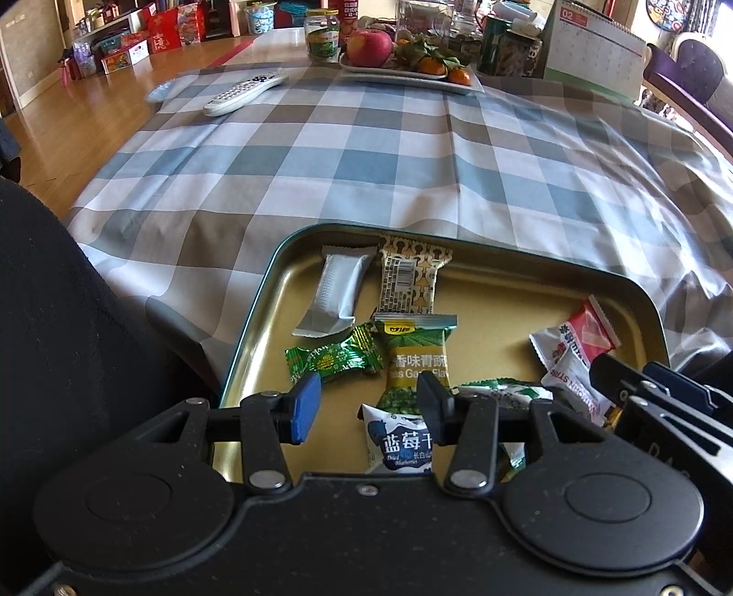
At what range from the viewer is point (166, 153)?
1.219 ft

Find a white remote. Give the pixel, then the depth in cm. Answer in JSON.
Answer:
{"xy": [242, 92], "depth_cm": 42.6}

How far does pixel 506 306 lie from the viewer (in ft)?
0.792

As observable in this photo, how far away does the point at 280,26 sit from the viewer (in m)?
1.867

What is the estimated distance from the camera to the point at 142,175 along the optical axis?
1.135 ft

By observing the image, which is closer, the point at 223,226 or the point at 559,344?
the point at 559,344

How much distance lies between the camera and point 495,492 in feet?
0.181

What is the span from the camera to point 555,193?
35.1 centimetres

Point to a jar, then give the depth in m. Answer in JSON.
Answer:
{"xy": [323, 36], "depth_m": 0.522}

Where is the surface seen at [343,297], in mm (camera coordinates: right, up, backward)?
(-17, 1, -217)

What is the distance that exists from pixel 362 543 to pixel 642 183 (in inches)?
24.11

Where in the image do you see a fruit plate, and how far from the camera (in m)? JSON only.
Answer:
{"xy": [474, 85], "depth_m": 0.487}

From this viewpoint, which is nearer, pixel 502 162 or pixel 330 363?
pixel 330 363

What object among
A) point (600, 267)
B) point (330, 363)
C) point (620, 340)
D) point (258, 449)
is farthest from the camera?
point (600, 267)

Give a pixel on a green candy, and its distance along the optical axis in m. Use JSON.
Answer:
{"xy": [334, 358], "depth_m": 0.200}

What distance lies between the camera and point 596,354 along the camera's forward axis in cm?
21.5

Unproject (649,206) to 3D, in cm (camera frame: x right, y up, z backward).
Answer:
(41.8, 13.8, -36.8)

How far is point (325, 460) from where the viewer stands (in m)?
0.182

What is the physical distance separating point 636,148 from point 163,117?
865mm

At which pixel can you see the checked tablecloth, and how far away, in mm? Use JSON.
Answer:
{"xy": [366, 160], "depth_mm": 359}

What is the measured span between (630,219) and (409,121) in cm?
32.6

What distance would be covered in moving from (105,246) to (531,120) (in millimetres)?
626

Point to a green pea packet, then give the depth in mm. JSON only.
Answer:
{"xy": [417, 353], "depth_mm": 198}
